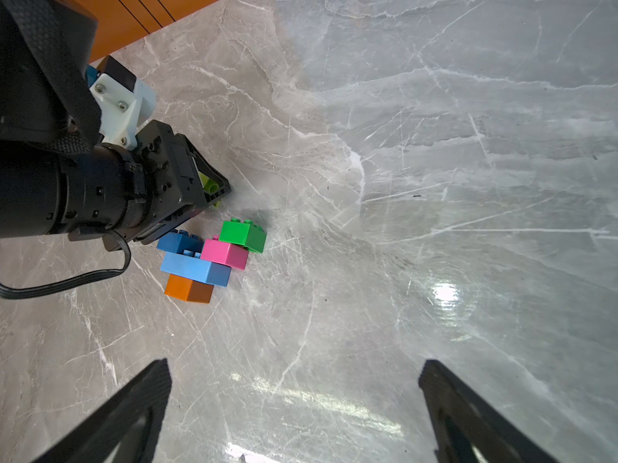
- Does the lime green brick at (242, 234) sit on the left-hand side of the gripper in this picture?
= Yes.
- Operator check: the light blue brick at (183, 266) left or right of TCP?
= left
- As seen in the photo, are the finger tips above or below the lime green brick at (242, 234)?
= Below.
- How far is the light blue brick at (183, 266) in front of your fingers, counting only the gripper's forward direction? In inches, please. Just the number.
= 5.9
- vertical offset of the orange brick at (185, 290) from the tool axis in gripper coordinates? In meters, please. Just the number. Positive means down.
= 0.073
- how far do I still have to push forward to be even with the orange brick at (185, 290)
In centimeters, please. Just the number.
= 13.2
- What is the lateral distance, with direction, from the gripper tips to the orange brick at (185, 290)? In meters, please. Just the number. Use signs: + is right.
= -0.105
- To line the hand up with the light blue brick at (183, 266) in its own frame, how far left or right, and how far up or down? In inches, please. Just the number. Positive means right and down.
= -4.4, 2.3
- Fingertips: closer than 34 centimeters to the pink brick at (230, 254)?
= Yes.
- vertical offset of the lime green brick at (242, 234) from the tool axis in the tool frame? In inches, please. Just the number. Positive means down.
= 1.0
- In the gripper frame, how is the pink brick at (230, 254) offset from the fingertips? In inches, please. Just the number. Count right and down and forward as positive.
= -2.5, 1.7, 5.7
